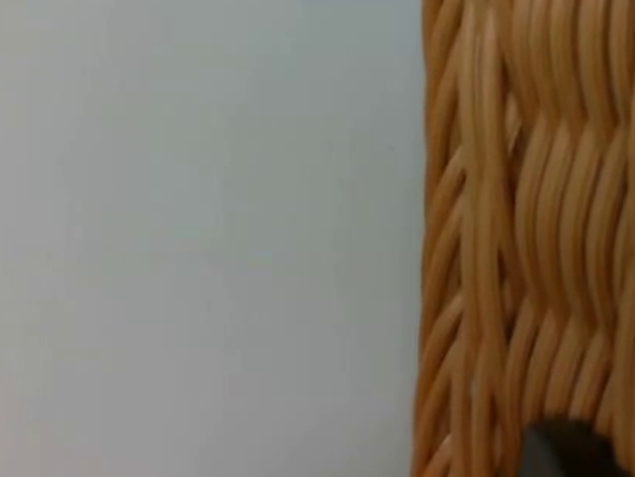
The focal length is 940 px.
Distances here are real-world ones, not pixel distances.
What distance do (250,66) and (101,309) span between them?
0.072 metres

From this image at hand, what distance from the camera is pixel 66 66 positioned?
0.217 metres

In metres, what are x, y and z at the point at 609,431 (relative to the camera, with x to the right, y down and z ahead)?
(0.037, 0.024, 0.122)

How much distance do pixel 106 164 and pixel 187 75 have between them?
3.0cm

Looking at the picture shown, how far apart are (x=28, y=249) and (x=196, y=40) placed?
0.066m

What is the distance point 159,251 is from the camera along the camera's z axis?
0.234 metres

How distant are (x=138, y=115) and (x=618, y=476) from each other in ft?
0.514

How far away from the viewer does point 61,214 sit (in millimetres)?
221

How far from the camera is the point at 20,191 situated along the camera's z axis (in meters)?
0.215

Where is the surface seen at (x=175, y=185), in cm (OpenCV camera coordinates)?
(-3.6, -1.3, 23.4)

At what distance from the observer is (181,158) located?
234mm

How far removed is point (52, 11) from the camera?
0.214m

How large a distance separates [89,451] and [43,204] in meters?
0.061

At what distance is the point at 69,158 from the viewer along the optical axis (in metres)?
0.220

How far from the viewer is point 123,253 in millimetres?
229

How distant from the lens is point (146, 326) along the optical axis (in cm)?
23.3

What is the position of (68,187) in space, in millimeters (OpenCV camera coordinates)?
(-59, -12, 221)
